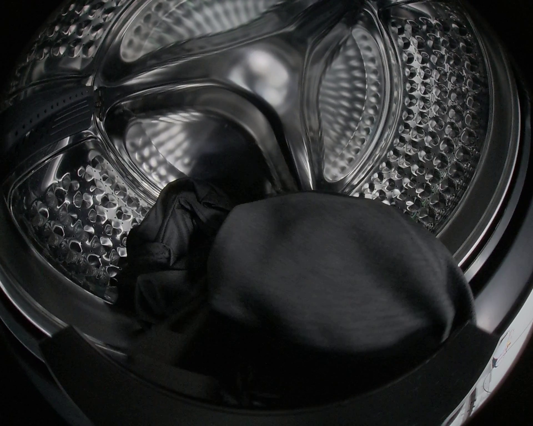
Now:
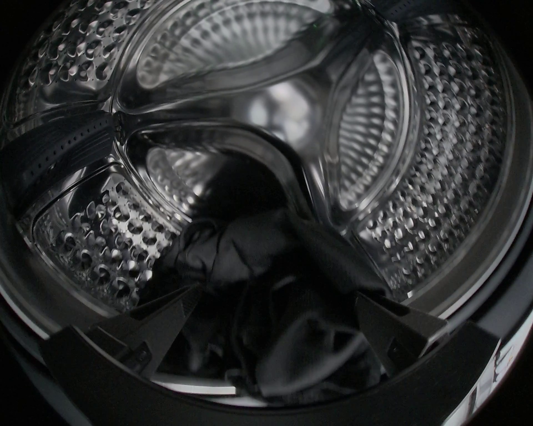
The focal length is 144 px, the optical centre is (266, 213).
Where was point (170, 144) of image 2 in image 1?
[148, 114]
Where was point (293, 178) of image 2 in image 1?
[273, 142]
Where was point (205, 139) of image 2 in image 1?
[184, 105]
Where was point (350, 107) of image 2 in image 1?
[331, 73]
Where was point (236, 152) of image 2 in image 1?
[214, 115]
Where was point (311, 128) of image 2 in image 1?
[291, 91]
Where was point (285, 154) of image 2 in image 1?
[265, 116]
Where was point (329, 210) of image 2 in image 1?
[314, 180]
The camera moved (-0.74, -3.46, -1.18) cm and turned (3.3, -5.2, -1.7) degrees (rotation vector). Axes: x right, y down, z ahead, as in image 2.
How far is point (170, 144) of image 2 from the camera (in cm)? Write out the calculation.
Match in image 1: (148, 114)
Lens distortion: too large to triangulate
Depth ≈ 17.0 cm
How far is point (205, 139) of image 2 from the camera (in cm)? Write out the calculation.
Match in image 1: (184, 105)
Lens distortion: too large to triangulate
Depth ≈ 16.6 cm
